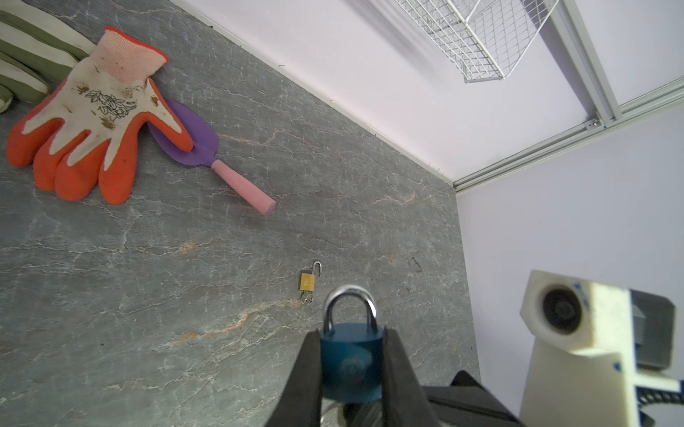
What's the camera depth reading for pixel (446,192) (centimetres)?
=> 77.3
Distance from camera to pixel (228,345): does it exceed 62 centimetres? Write 1 for yes and 0 for no.
=> 0
Which lies at the greater depth: pixel (438,200) or pixel (142,170)?
=> pixel (438,200)
What depth does the camera see pixel (278,354) at (centimetres)?
=> 33.4
What's the camera's distance to pixel (161,295) (centimetres)?
=> 27.9
Depth reading at pixel (361,82) (centimetres)?
=> 54.6
